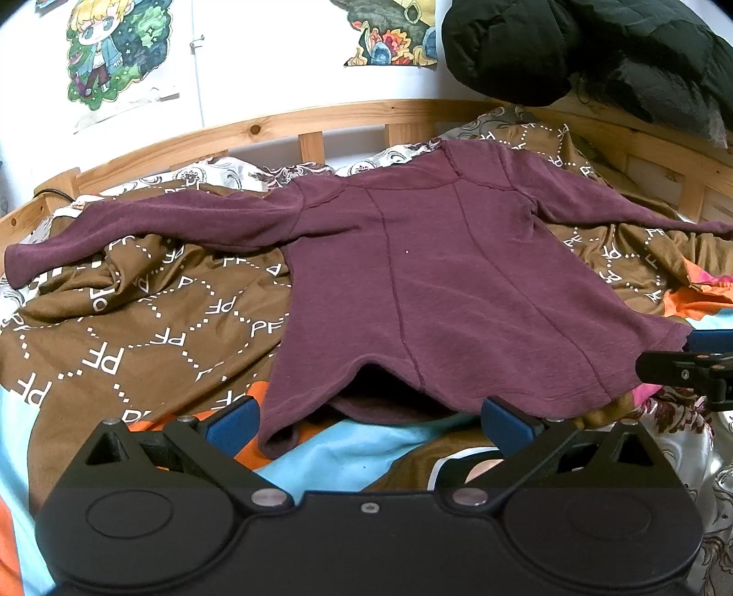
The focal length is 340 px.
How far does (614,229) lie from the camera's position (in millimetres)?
387

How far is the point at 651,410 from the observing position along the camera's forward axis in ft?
0.686

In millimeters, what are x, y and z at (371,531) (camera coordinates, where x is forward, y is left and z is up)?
(50, 0, -37)

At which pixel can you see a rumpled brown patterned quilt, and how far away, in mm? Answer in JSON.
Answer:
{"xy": [138, 321], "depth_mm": 277}

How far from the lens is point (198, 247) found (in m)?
0.377

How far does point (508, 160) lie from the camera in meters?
0.518

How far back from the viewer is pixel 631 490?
49 mm

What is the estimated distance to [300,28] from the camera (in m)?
0.524

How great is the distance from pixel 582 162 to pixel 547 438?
22.93 inches

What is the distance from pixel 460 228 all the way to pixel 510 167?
178 millimetres

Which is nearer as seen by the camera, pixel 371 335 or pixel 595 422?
pixel 595 422

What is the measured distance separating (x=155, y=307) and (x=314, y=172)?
1.418ft

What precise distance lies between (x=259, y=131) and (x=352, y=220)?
0.313m

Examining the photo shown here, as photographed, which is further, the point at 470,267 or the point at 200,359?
the point at 470,267

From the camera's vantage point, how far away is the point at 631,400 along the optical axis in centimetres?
20.9

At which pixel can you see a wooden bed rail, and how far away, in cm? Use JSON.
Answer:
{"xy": [321, 119], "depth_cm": 60.1}

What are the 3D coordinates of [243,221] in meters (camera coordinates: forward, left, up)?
(0.408, 0.162, 0.122)

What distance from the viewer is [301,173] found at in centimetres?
61.4

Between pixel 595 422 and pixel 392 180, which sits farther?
pixel 392 180
